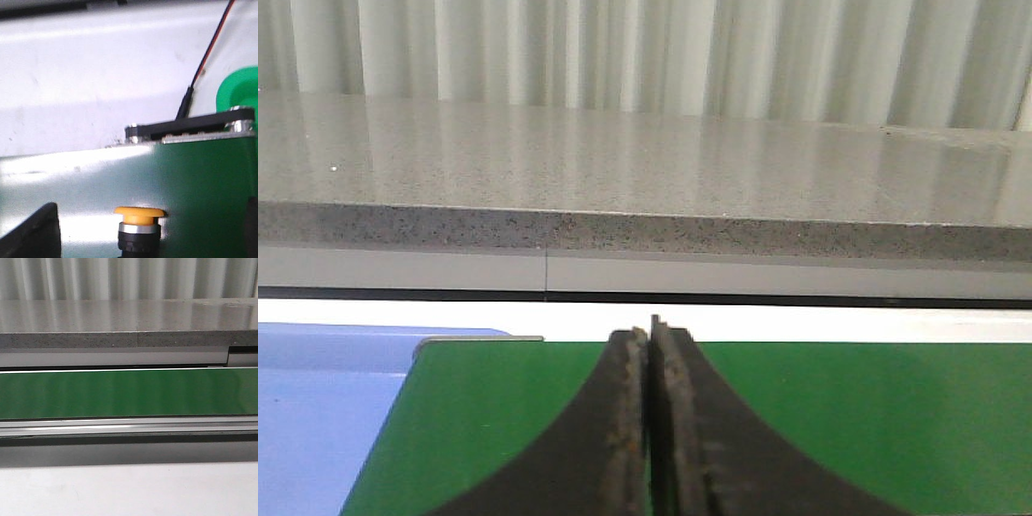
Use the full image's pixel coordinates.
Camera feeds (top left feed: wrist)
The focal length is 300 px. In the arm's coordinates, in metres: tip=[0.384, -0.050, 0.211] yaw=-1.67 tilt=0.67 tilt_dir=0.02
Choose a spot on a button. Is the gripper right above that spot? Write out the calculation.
Button: pixel (138, 243)
Where the gripper would land: (173, 231)
Error right in the image: about -0.024 m
Error up in the image: about -0.008 m
Image right, in the arm's axes = (cos(yaw), sin(yaw)) = (cos(-1.67), sin(-1.67)) = (-0.099, -0.995)
Image up, in the arm's axes = (-sin(yaw), cos(yaw)) = (0.995, -0.099)
Move = error right * image right + error up * image up = -0.024 * (-0.099, -0.995) + (-0.008) * (0.995, -0.099) = (-0.006, 0.025) m
Goal = tip + move = (0.384, -0.050) + (-0.006, 0.025) = (0.378, -0.025) m
Distance to move = sqrt((-0.006)^2 + 0.025^2) = 0.026 m
Lined up (within 0.02 m)? 0.026 >= 0.02, so no
